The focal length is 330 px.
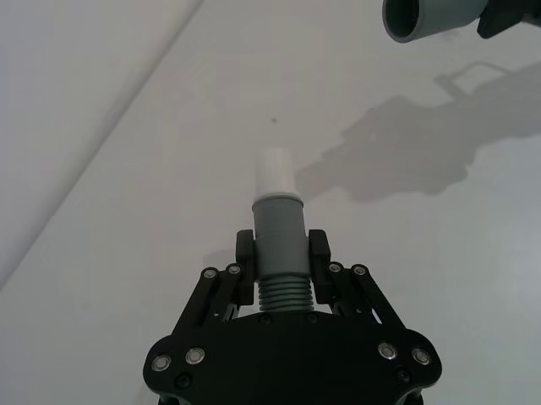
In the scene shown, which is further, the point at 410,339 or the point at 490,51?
the point at 490,51

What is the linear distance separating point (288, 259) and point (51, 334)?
0.233 metres

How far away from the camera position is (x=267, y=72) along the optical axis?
1.177 feet

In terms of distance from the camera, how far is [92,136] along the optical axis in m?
0.357

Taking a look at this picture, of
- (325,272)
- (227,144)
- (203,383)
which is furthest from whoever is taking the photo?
(227,144)

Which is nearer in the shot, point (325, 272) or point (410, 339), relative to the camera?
point (410, 339)

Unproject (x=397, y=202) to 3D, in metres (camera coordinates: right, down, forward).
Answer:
(0.098, 0.004, 0.259)

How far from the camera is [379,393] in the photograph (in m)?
0.090

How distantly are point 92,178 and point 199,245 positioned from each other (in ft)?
0.463

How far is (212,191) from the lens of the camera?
12.13 inches

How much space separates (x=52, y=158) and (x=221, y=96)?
179 millimetres

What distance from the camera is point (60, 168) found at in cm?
33.3

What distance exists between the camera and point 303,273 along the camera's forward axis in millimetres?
150

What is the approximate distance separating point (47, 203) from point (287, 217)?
0.287 metres

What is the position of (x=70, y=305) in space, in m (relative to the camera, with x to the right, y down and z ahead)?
(-0.168, 0.090, 0.275)

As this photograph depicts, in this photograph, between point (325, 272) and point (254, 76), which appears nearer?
point (325, 272)

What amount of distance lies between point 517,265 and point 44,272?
375 millimetres

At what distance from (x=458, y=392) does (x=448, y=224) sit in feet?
0.355

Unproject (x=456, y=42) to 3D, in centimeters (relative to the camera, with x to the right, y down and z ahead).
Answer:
(17.7, -14.9, 31.8)

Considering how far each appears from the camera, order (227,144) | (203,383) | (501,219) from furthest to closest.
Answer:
1. (227,144)
2. (501,219)
3. (203,383)

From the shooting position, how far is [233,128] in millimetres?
336

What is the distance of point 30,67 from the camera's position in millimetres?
274

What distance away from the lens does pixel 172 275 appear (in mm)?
276
